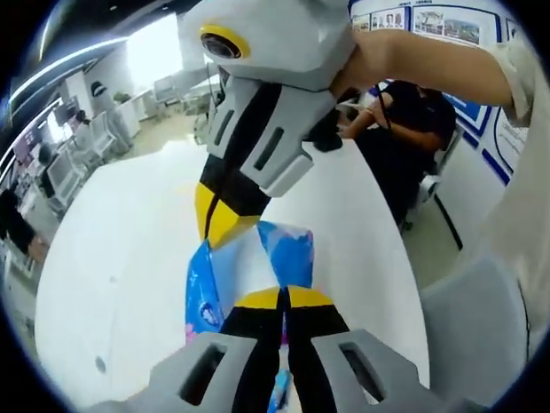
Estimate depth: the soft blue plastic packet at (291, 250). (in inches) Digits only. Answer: 5.4
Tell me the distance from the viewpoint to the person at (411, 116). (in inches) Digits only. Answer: 27.4
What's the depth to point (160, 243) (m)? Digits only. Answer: 0.332
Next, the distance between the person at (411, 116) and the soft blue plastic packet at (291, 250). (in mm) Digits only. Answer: 1012
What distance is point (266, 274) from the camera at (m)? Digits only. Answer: 0.129
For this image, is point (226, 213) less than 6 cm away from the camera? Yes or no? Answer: no
